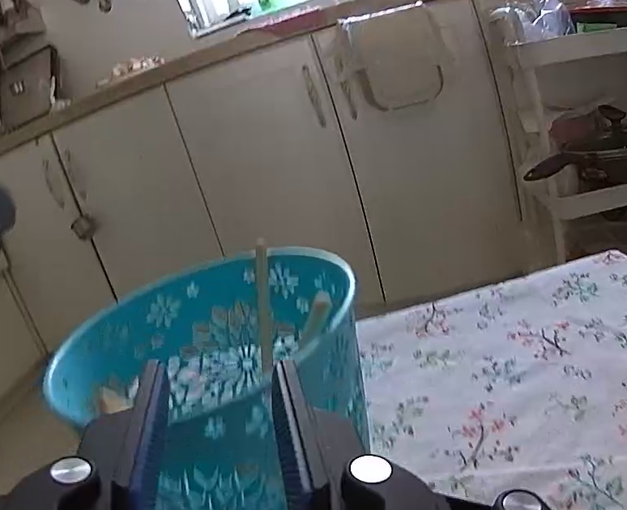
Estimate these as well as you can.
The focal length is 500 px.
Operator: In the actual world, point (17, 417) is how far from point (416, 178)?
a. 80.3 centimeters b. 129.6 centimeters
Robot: b.
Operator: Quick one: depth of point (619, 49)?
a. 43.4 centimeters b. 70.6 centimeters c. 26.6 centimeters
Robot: b.
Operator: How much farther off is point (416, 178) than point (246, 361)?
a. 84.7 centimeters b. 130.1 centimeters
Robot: a.
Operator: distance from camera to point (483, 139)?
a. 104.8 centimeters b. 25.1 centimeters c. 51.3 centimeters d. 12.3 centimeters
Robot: a.
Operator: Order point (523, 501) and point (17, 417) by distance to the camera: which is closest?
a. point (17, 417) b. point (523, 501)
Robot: b.
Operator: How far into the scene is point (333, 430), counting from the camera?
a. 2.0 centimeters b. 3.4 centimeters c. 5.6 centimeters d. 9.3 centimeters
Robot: d.
